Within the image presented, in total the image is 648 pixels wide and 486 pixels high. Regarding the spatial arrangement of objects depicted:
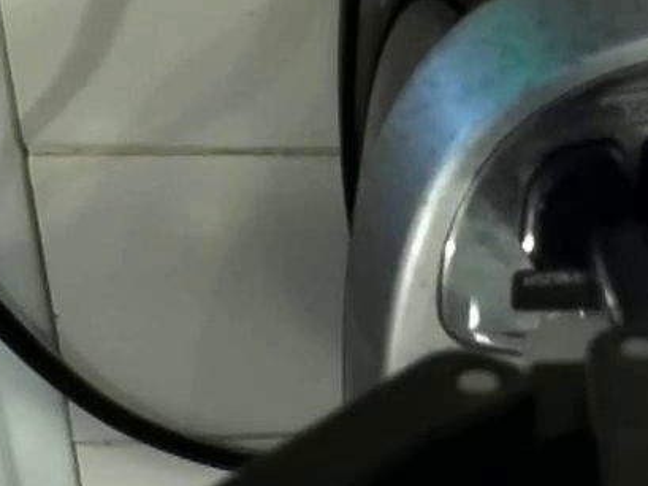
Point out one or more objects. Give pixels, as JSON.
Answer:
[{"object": "cord", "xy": [350, 41]}]

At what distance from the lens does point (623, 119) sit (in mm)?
176

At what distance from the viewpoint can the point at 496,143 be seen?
179 mm

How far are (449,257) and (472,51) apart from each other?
0.03m

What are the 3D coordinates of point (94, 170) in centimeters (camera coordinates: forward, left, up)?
(28.6, 5.5, 1.8)

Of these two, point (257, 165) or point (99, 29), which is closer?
point (99, 29)

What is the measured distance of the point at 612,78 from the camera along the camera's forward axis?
0.572 feet

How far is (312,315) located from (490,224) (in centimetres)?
14.8

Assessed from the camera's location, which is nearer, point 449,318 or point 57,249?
point 449,318

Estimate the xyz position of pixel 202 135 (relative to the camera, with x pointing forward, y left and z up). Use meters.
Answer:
(0.278, 0.028, 0.026)

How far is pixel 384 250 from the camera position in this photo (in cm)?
19.4

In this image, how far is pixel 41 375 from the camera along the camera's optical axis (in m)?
0.35

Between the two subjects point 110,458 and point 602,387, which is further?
point 110,458

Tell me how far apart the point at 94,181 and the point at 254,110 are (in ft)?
0.15

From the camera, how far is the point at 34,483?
389 mm

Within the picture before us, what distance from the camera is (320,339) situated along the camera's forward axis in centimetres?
33.4

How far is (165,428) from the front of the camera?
1.171ft
